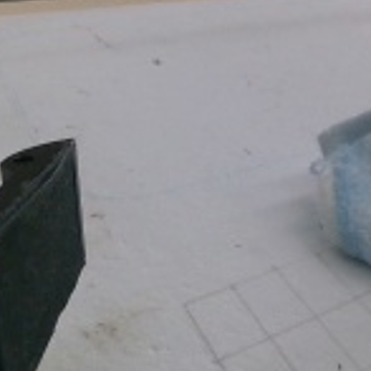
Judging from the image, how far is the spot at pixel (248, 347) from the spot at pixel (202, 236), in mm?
52 millimeters.

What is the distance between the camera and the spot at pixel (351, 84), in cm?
33.9 centimeters.

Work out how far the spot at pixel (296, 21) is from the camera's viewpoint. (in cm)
41.6 centimeters.

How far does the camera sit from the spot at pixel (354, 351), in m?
0.183 meters.

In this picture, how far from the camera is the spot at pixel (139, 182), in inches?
9.6 inches.

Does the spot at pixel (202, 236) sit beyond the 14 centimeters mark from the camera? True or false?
True.

